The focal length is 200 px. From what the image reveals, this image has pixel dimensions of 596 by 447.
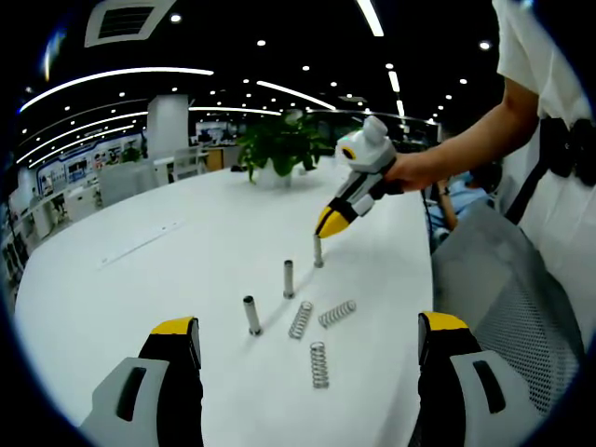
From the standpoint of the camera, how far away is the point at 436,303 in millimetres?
272

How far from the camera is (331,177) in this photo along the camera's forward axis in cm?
101.4

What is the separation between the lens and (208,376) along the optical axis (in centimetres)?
14.4

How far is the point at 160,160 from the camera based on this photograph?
226.4 centimetres

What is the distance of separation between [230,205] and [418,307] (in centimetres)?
56.8

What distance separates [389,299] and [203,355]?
0.261m

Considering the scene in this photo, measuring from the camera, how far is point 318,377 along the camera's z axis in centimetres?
15.7

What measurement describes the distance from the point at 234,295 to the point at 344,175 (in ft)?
3.195

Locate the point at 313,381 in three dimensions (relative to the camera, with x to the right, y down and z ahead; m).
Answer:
(0.008, 0.154, 0.154)

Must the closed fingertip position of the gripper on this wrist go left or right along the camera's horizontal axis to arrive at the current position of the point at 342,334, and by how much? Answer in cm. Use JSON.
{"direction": "right", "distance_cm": 4.1}

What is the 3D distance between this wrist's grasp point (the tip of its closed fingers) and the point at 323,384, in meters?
0.103

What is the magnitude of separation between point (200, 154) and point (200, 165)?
186 mm

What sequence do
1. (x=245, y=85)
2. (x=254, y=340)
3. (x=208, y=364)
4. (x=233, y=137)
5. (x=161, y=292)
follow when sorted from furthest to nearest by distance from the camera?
1. (x=233, y=137)
2. (x=245, y=85)
3. (x=161, y=292)
4. (x=254, y=340)
5. (x=208, y=364)

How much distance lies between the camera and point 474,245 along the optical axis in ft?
0.811

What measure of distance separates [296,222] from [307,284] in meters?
0.225

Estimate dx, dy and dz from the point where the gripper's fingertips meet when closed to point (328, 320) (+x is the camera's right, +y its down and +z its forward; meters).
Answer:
(0.024, 0.055, 0.105)

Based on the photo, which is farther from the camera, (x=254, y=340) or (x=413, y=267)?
(x=413, y=267)

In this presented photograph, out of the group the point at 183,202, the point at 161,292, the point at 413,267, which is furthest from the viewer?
the point at 183,202

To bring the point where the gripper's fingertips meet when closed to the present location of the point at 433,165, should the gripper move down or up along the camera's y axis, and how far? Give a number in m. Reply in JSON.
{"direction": "up", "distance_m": 0.156}

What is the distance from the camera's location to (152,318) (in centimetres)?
19.1

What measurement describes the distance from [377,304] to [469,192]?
3.421 ft

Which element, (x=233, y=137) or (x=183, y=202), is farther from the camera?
(x=233, y=137)

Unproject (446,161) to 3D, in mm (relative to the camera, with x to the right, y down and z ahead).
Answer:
(221, -104, 239)

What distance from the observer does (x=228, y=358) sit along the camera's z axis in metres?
0.170

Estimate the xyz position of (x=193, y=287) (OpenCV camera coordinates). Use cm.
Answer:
(-17.5, 9.3, 26.3)

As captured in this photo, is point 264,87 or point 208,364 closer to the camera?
point 208,364

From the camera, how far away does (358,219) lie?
0.525m
